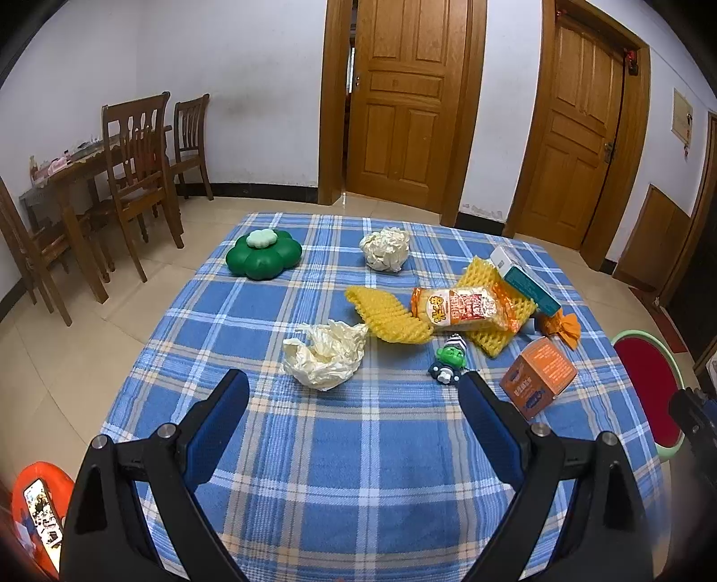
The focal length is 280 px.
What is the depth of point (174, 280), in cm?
120.7
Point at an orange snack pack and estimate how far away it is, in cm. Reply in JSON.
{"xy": [541, 372], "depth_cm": 17.2}
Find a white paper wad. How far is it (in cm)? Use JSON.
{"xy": [325, 364], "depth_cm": 18.0}
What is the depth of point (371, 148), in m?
1.869
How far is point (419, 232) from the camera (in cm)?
43.4
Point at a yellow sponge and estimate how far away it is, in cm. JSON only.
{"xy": [386, 318], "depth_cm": 22.6}
